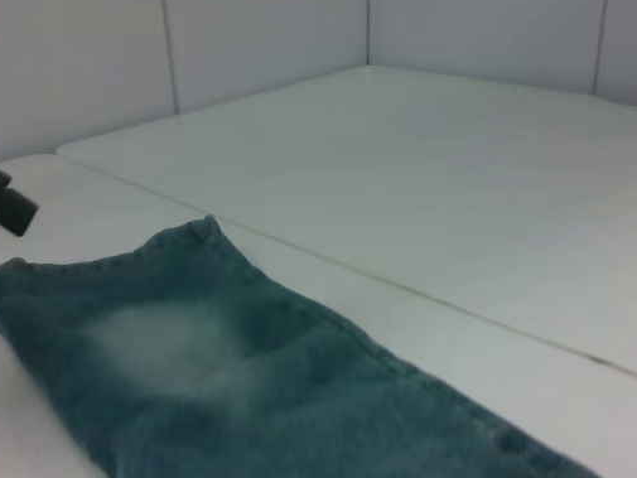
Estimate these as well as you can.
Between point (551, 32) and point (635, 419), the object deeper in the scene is point (551, 32).
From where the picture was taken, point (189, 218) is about 28.4 inches away.
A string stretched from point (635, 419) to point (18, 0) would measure 29.6 inches.
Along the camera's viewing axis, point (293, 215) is 28.1 inches out.
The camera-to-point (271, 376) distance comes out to 17.6 inches.
